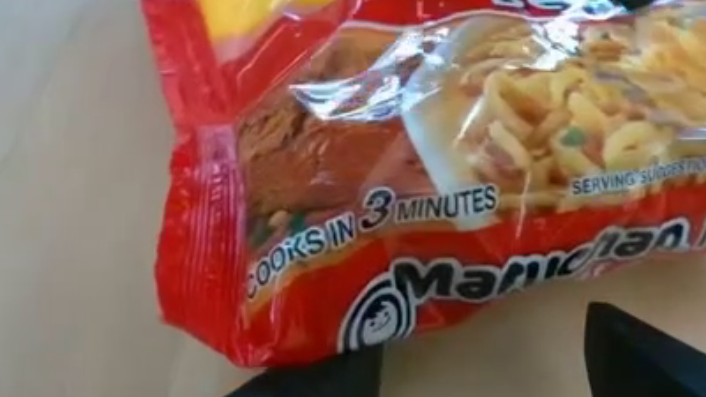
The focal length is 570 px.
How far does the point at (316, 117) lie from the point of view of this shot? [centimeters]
9.8 centimeters
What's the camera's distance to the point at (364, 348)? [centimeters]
8.6 centimeters
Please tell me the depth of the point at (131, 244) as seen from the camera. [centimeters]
12.5 centimeters
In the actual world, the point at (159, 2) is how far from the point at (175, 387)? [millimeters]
92 millimeters
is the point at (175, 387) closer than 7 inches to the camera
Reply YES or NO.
YES
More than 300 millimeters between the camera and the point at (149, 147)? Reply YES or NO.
NO
